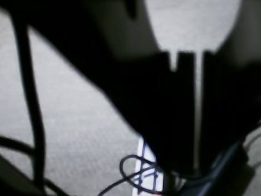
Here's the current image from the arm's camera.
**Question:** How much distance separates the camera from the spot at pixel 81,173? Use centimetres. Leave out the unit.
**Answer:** 64.3

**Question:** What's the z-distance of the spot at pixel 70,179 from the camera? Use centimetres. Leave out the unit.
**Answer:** 63.9

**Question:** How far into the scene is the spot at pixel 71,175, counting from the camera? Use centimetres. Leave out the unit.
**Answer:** 64.7

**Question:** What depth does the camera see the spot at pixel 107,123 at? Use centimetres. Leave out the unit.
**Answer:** 72.2

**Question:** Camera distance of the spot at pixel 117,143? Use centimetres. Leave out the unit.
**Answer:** 67.5

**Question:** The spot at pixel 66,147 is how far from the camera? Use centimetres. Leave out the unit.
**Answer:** 70.0

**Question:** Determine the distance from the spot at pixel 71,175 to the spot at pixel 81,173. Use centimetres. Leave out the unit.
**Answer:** 2.2

